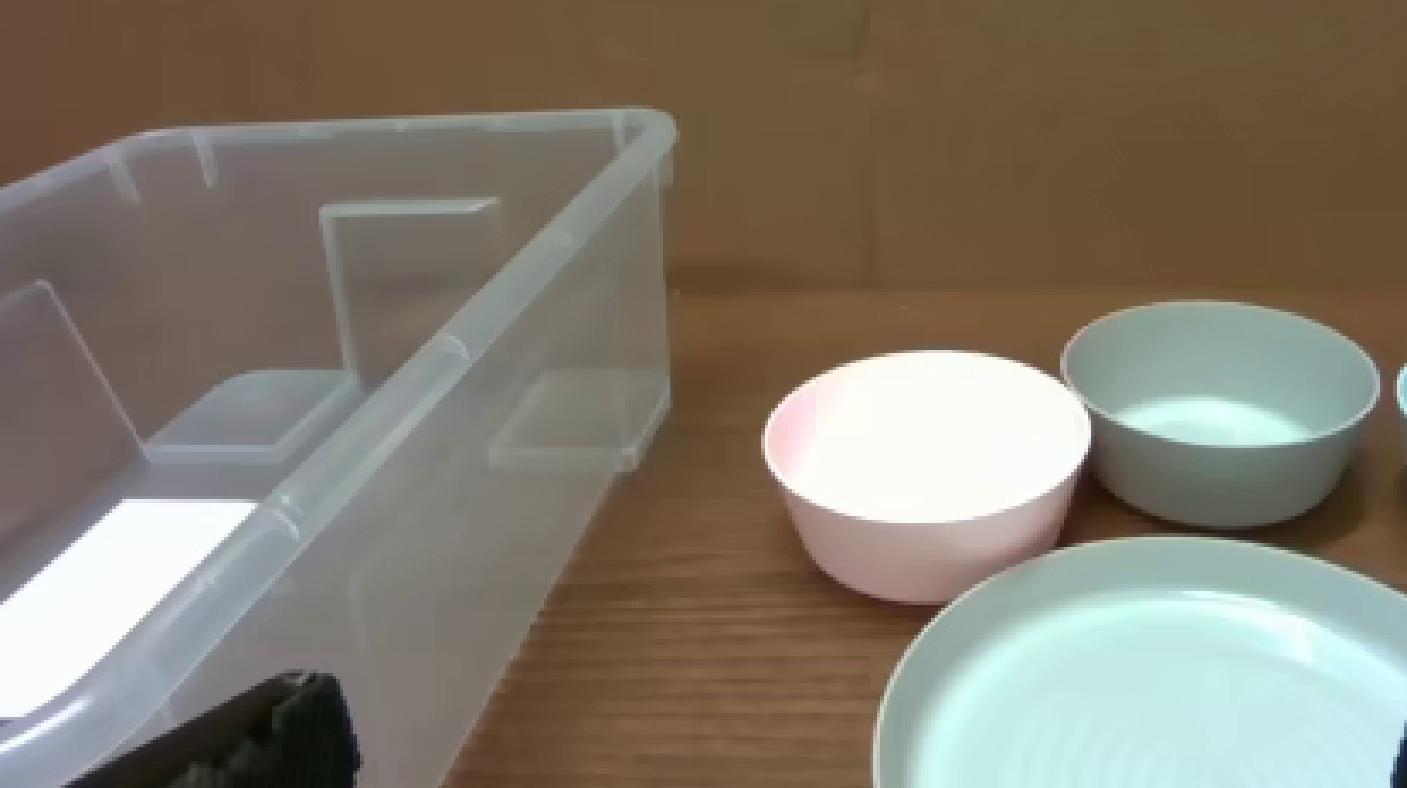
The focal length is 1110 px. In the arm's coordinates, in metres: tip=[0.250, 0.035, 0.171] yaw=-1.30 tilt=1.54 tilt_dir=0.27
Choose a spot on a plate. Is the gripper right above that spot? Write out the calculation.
Plate: at (1147, 708)
Going straight down, the gripper lands: below the picture
Error right in the picture ≈ 0.076 m
Error up in the picture ≈ 0.183 m
Picture right, in the arm's axes = (cos(yaw), sin(yaw)) = (cos(-1.30), sin(-1.30)) = (0.267, -0.964)
Picture up, in the arm's axes = (-sin(yaw), cos(yaw)) = (0.964, 0.267)
Move = error right × picture right + error up × picture up = 0.076 × (0.267, -0.964) + 0.183 × (0.964, 0.267) = (0.197, -0.024) m
Target = tip + move = (0.250, 0.035) + (0.197, -0.024) = (0.447, 0.011) m
Distance to move = √(0.197² + (-0.024)²) = 0.198 m
Lined up (within 0.02 m)? 0.198 ≥ 0.02, so no
